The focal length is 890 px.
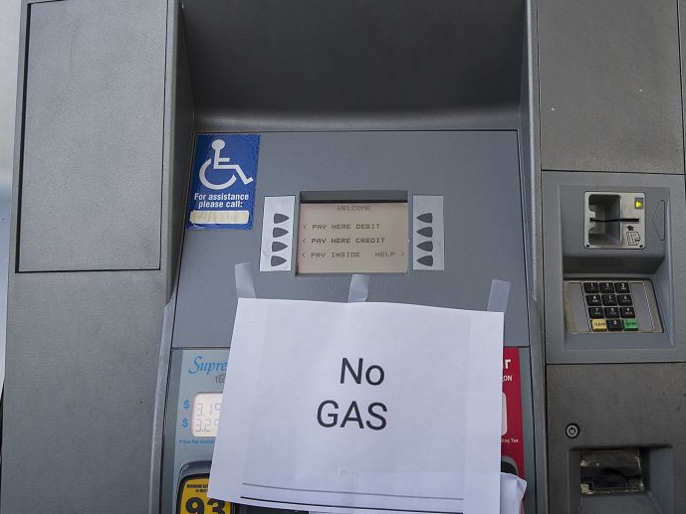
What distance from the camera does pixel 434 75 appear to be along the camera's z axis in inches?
71.5

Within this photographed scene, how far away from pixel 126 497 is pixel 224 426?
23 centimetres

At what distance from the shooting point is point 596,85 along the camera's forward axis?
1685 mm

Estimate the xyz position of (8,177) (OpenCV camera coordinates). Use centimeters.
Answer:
(-77, -18, 211)

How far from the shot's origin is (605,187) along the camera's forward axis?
5.48 ft

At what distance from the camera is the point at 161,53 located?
1741 millimetres

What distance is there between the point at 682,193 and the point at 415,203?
52cm

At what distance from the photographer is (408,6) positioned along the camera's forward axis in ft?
5.62

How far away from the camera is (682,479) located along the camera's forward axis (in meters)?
1.62

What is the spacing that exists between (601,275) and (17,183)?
1145 millimetres

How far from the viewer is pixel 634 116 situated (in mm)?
1688

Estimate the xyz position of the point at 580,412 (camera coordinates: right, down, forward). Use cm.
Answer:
(44, 29, 161)

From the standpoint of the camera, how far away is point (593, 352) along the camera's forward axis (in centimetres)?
162

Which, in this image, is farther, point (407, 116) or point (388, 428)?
point (407, 116)

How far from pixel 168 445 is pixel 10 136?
931 mm

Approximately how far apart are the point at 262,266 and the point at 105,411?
1.26 ft

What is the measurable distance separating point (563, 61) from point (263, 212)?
25.8 inches

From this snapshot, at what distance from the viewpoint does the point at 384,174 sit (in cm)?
180

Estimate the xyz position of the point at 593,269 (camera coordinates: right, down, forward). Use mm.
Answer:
(491, 26, 1709)
